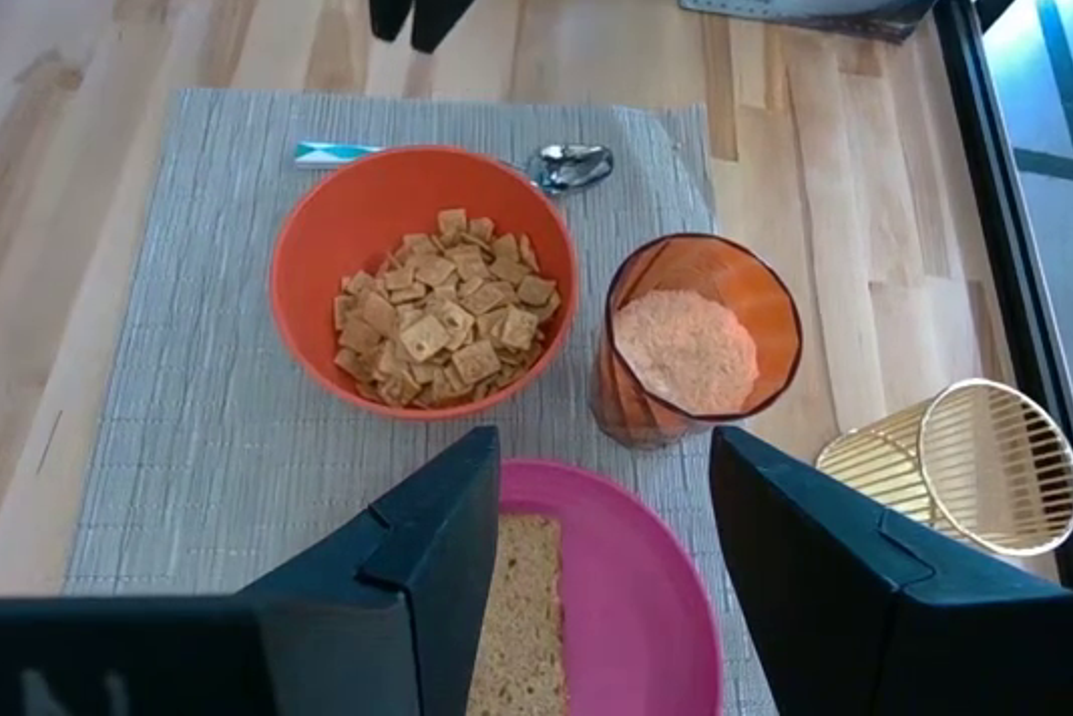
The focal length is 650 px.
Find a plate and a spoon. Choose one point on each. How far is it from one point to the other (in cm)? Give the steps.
Plate: pixel (639, 634), depth ~ 33.6 cm
Spoon: pixel (565, 169), depth ~ 44.0 cm
Gap across the image ~ 27.3 cm
Depth gap = 44.0 - 33.6 = 10.4 cm
Distance = sqrt(gap across the image**2 + depth gap**2) = sqrt(27.3**2 + 10.4**2) = 29.2 cm
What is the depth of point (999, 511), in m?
0.338
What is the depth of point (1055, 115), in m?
1.728
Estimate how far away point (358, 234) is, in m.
0.376
